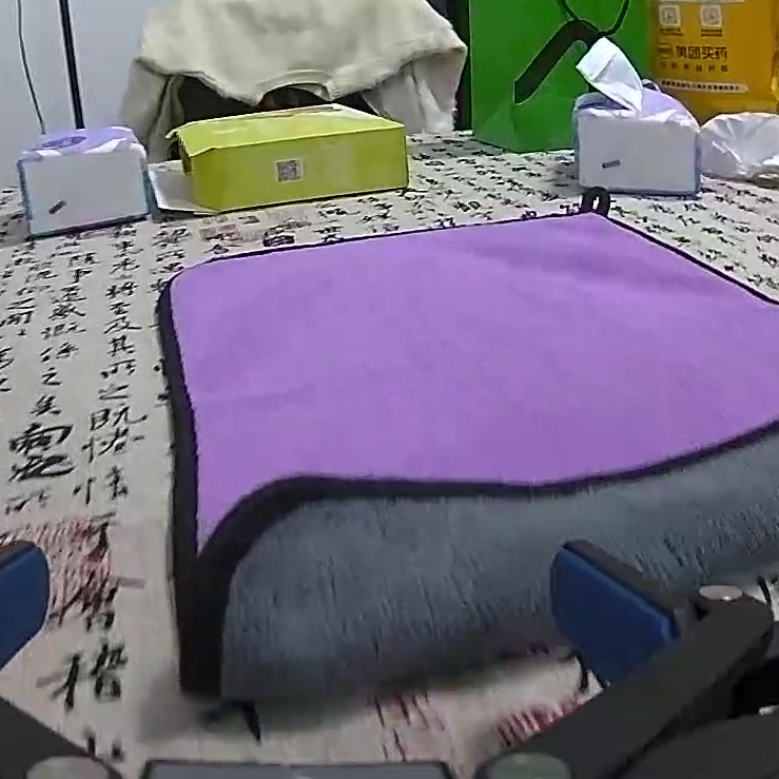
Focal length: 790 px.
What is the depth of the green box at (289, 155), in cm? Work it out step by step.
Physical size ≈ 17.5 cm
Edges: (185, 169), (404, 140)
Size in the image = √((404 - 185)² + (169 - 140)²) = 221 px
Depth = focal length × physical size / size in the image = 790 × 17.5 / 221 = 62.6 cm
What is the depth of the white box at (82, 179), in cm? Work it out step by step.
Physical size ≈ 10.0 cm
Edges: (20, 190), (146, 168)
Size in the image = √((146 - 20)² + (190 - 168)²) = 128 px
Depth = focal length × physical size / size in the image = 790 × 10.0 / 128 = 61.7 cm
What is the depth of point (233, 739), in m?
0.16
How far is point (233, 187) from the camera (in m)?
0.59
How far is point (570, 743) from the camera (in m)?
0.06
